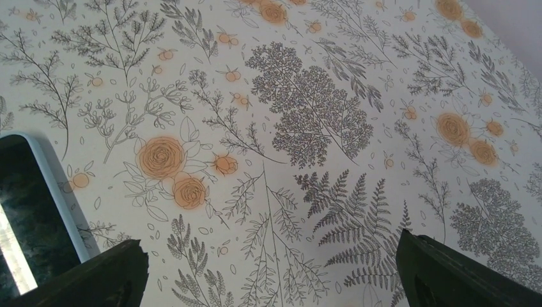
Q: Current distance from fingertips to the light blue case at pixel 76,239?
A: 19.1 cm
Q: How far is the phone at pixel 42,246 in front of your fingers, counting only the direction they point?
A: 7.7 cm
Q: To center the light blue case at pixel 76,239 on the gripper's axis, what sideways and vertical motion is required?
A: 15.4 cm left / 7.5 cm down
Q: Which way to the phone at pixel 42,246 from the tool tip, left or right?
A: left
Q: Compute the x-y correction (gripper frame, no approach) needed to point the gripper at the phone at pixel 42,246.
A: 17.5 cm left / 7.6 cm down
